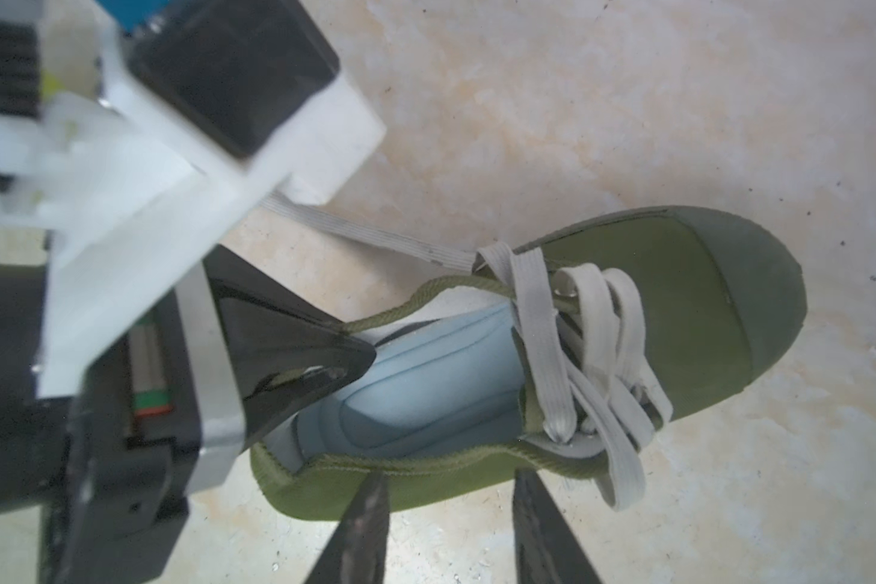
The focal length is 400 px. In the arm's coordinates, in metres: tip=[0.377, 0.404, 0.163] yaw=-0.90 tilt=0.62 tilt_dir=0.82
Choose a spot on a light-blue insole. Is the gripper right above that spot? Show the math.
Light-blue insole: pixel (417, 392)
Spot straight below the gripper: (481, 372)
Offset right in the picture ≈ -0.029 m
Offset up in the picture ≈ -0.003 m
Picture right, in the arm's axes = (cos(yaw), sin(yaw)) = (cos(-0.90), sin(-0.90)) = (0.622, -0.783)
Picture up, in the arm's axes = (-sin(yaw), cos(yaw)) = (0.783, 0.622)
Move = offset right × picture right + offset up × picture up = -0.029 × (0.622, -0.783) + (-0.003) × (0.783, 0.622) = (-0.020, 0.021) m
Target = tip + move = (0.377, 0.404) + (-0.020, 0.021) = (0.357, 0.425) m
Distance to move = √((-0.020)² + 0.021²) = 0.029 m
Lined up (within 0.02 m)? 0.029 ≥ 0.02, so no
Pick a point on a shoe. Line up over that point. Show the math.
Shoe: pixel (594, 332)
Spot straight below the gripper: (481, 372)
Offset right in the picture ≈ 0.043 m
Offset up in the picture ≈ 0.028 m
Picture right, in the arm's axes = (cos(yaw), sin(yaw)) = (cos(-0.90), sin(-0.90)) = (0.622, -0.783)
Picture up, in the arm's axes = (-sin(yaw), cos(yaw)) = (0.783, 0.622)
Move = offset right × picture right + offset up × picture up = 0.043 × (0.622, -0.783) + 0.028 × (0.783, 0.622) = (0.049, -0.016) m
Target = tip + move = (0.377, 0.404) + (0.049, -0.016) = (0.426, 0.388) m
Distance to move = √(0.049² + (-0.016)²) = 0.052 m
Lined up before the move (within 0.02 m)? 0.052 ≥ 0.02, so no
